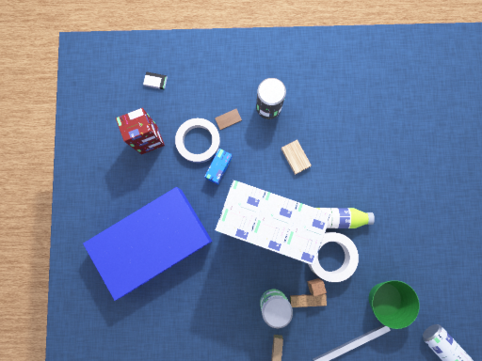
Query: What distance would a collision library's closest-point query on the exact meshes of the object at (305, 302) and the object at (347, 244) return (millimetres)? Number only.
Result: 35
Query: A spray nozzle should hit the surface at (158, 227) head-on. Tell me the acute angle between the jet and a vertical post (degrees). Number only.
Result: 0
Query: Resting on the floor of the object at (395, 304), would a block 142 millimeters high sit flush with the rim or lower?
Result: no
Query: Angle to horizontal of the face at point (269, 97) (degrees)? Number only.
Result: 1
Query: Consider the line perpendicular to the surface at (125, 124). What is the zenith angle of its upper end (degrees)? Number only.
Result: 0
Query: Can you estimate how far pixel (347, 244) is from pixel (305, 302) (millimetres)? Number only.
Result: 171
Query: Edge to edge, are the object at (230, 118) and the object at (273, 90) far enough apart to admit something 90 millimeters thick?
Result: no
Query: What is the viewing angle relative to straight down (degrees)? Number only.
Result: 7
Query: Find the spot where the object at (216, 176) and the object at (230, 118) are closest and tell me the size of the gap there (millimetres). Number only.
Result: 56
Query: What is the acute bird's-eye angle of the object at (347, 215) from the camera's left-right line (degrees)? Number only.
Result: 1
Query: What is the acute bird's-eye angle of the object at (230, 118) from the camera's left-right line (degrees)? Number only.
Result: 24
